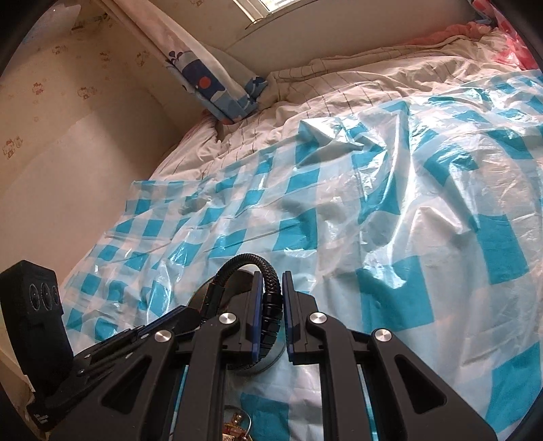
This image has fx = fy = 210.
how far away is point x=307, y=182 from the camera in this shot
(A) 31.9 centimeters
(B) 75.0 centimeters
(C) 49.0 centimeters
(A)
Tell me the distance from the viewpoint to point x=146, y=131.
(A) 387.6 centimeters
(B) 92.7 centimeters
(C) 189.5 centimeters
(D) 45.3 centimeters
(B)
Find out if point x=260, y=121 is farther than 100 centimeters from the camera
(A) No
(B) Yes
(A)
Who's closer to the camera, point x=205, y=277 or point x=213, y=66?
(A) point x=205, y=277
(B) point x=213, y=66
(A)
What distance is point x=138, y=250 from the camera at?
(A) 47.4 centimeters
(B) 87.8 centimeters
(A)
What distance is point x=268, y=152 from the camera at?
(A) 49.4 centimeters
(B) 325.8 centimeters
(C) 92.6 centimeters
(D) 173.7 centimeters
(A)
